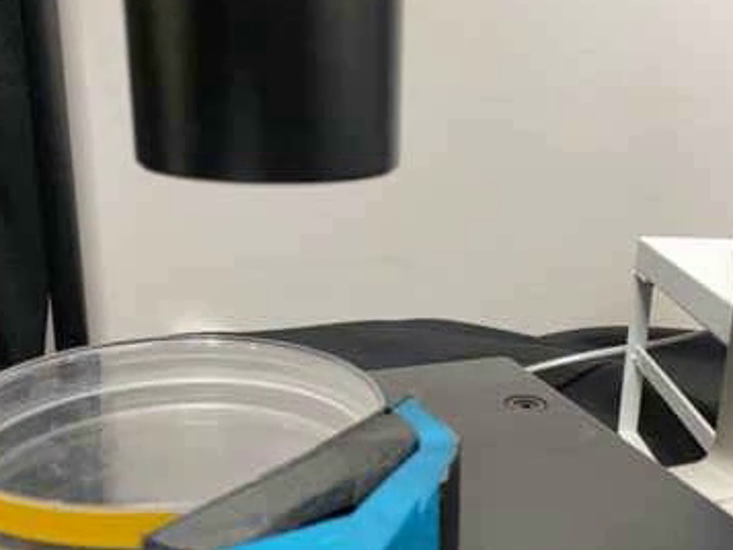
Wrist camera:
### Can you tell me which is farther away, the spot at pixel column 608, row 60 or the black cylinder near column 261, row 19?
The spot at pixel column 608, row 60

